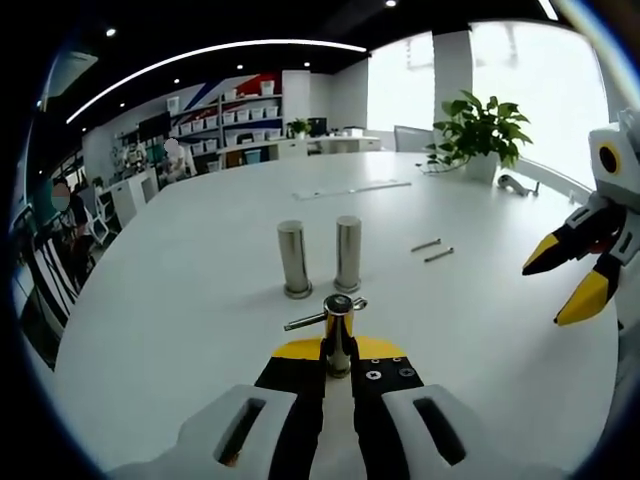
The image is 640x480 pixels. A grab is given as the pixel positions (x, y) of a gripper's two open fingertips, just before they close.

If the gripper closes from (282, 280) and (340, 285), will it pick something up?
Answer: No

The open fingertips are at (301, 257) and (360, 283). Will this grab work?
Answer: No

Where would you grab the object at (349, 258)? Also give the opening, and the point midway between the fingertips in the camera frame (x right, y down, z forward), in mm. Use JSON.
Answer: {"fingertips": [[324, 252], [373, 254]], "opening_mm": 41, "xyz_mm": [13, 7, 175]}

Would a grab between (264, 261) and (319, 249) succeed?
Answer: Yes

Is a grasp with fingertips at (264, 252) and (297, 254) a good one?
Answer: No

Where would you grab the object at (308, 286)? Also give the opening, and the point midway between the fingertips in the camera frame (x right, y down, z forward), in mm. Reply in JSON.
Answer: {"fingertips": [[277, 257], [312, 260]], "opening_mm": 30, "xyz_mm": [-32, 11, 169]}

